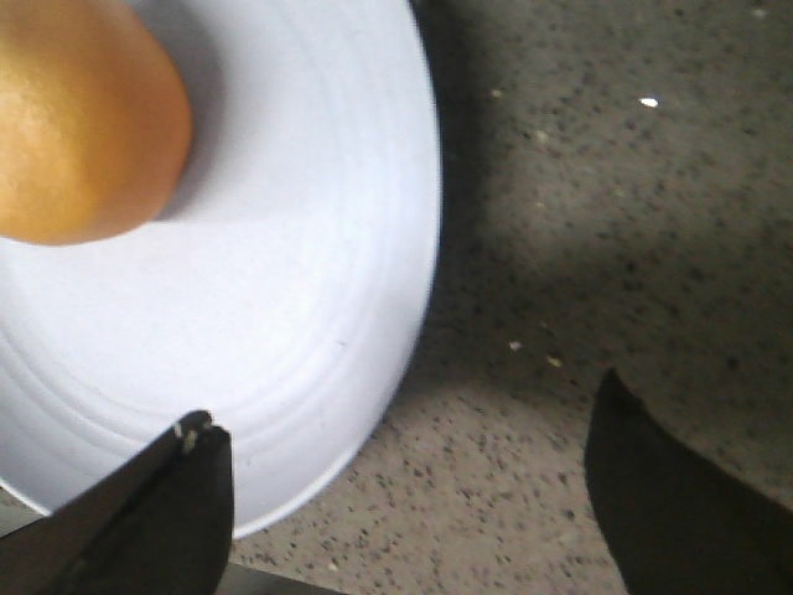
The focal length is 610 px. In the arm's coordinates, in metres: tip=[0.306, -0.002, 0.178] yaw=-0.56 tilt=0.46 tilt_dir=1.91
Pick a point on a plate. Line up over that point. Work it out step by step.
Plate: at (265, 306)
Where the gripper would land: (487, 373)
Offset right in the image ≈ -0.071 m
Offset up in the image ≈ 0.019 m
Image right, in the arm's axes = (cos(yaw), sin(yaw)) = (cos(-0.56), sin(-0.56)) = (0.847, -0.531)
Image up, in the arm's axes = (-sin(yaw), cos(yaw)) = (0.531, 0.847)
Move = offset right × image right + offset up × image up = -0.071 × (0.847, -0.531) + 0.019 × (0.531, 0.847) = (-0.050, 0.054) m
Goal = tip + move = (0.306, -0.002) + (-0.050, 0.054) = (0.256, 0.052) m
Length of the move = √((-0.050)² + 0.054²) = 0.074 m
Lined up before moving (within 0.02 m)? 0.074 ≥ 0.02, so no
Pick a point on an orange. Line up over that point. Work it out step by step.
Orange: at (94, 110)
Where the gripper would land: (487, 373)
Offset right in the image ≈ -0.085 m
Offset up in the image ≈ 0.073 m
Image right, in the arm's axes = (cos(yaw), sin(yaw)) = (cos(-0.56), sin(-0.56)) = (0.847, -0.531)
Image up, in the arm's axes = (-sin(yaw), cos(yaw)) = (0.531, 0.847)
Move = offset right × image right + offset up × image up = -0.085 × (0.847, -0.531) + 0.073 × (0.531, 0.847) = (-0.033, 0.107) m
Goal = tip + move = (0.306, -0.002) + (-0.033, 0.107) = (0.273, 0.105) m
Length of the move = √((-0.033)² + 0.107²) = 0.112 m
Lined up before moving (within 0.02 m)? 0.112 ≥ 0.02, so no
